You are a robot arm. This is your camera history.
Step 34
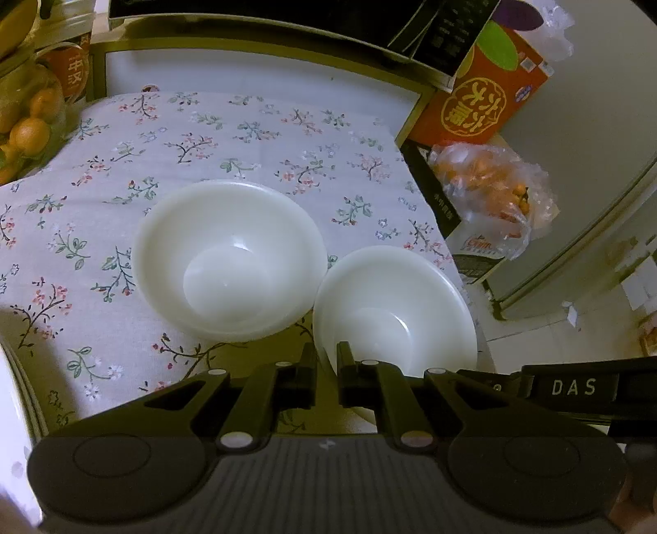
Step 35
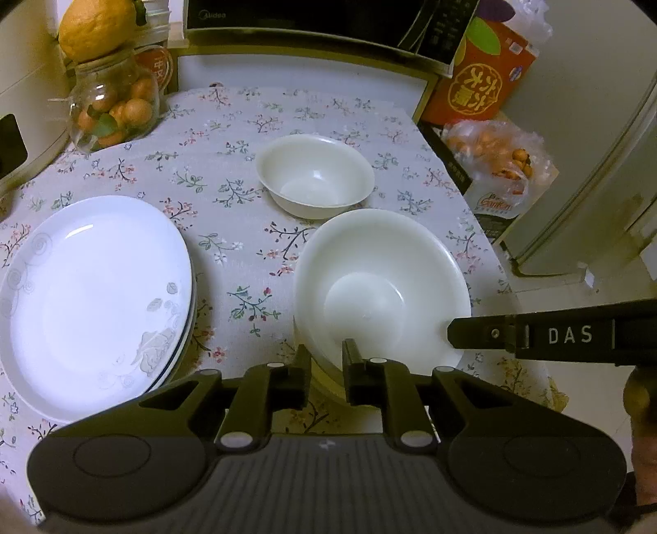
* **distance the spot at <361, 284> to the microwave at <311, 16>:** 40.3 centimeters
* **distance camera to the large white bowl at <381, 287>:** 21.0 centimeters
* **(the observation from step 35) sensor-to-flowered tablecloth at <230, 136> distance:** 34.4 centimeters
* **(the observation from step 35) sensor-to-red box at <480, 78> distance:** 56.4 centimeters
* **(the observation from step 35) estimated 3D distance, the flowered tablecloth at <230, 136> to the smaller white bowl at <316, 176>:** 13.1 centimeters
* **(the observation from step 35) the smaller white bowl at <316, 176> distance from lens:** 32.4 centimeters
